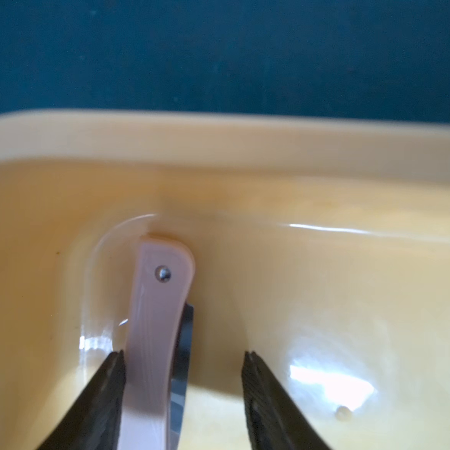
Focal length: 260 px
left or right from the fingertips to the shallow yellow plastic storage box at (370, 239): Right.
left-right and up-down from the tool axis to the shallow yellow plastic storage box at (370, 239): 5.9 cm to the right; 4.6 cm up.
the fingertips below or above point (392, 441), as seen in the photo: Above.
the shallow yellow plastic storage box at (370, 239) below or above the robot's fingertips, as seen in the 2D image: Above.
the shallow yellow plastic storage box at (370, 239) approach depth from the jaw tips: 1.0 cm.
